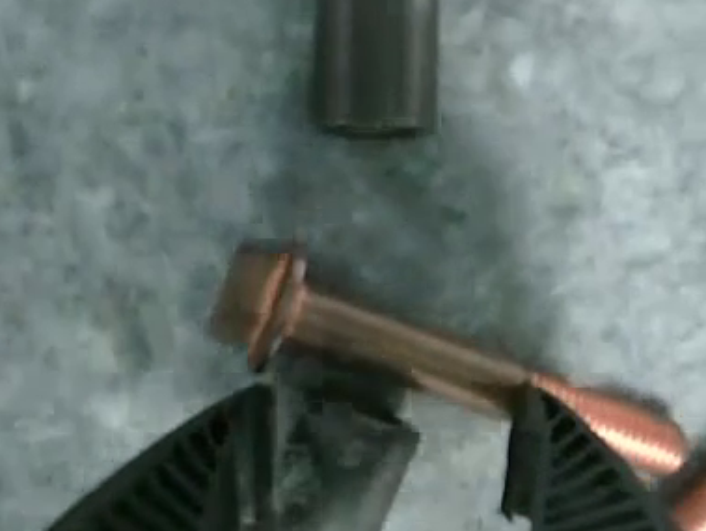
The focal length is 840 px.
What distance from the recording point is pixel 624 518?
0.095m

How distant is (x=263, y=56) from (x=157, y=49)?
1.5cm

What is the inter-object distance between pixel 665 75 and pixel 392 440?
0.069 metres

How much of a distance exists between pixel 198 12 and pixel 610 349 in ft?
0.263

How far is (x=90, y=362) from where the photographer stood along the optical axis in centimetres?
12.3

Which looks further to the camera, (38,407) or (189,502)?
(38,407)

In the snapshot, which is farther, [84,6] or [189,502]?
[84,6]

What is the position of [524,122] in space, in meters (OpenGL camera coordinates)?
(0.026, 0.022, -0.127)

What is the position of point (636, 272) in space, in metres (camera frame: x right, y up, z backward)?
(0.044, -0.001, -0.130)

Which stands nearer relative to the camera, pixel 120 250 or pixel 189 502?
pixel 189 502

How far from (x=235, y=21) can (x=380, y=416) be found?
62 mm

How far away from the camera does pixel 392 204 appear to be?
126 mm

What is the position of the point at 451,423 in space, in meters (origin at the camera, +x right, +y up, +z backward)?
(0.015, -0.024, -0.129)

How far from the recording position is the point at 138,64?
0.122m

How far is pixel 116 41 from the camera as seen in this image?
12.1cm

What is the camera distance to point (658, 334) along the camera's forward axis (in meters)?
0.131

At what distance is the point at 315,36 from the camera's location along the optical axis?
0.388ft

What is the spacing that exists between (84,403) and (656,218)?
0.297 feet

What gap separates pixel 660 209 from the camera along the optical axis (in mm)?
130

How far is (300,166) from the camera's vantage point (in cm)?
12.5
